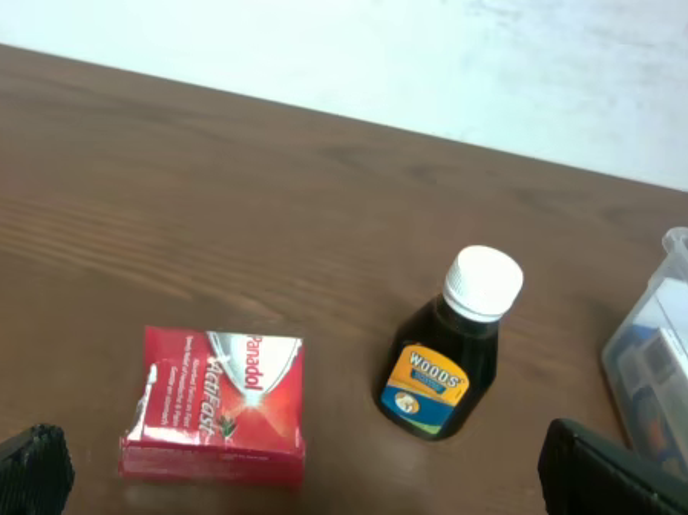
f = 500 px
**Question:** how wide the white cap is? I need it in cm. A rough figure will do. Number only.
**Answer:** 3

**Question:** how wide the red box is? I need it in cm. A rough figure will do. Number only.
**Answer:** 8

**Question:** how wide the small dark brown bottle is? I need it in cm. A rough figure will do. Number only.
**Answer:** 5

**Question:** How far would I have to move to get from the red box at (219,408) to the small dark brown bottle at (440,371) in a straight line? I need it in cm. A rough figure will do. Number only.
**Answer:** 11

